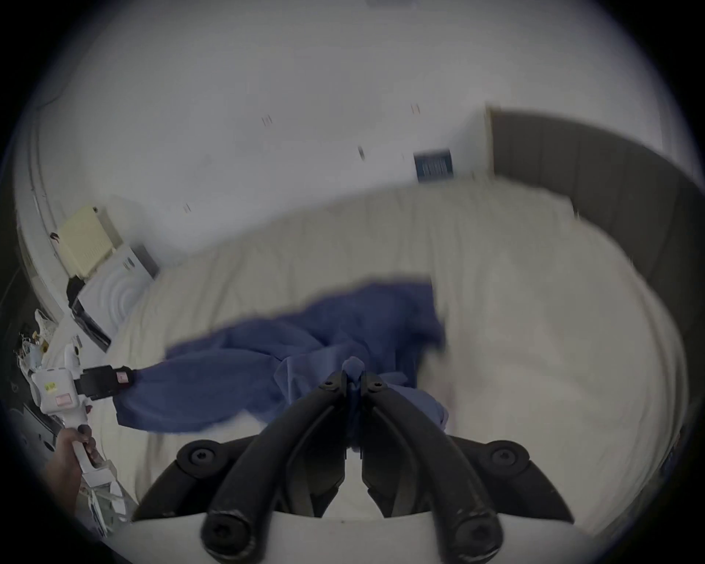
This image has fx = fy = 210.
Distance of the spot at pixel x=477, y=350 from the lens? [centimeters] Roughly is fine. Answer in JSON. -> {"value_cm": 24}
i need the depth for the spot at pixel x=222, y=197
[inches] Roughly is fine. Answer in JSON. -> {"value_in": 36}
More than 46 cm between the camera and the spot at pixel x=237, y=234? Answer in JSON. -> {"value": true}
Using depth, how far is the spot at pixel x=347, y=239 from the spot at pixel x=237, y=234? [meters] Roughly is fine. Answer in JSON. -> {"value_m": 0.73}
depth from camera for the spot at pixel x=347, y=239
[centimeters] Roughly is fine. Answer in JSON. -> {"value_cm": 54}
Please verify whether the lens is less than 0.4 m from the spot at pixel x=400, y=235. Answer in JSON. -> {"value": false}
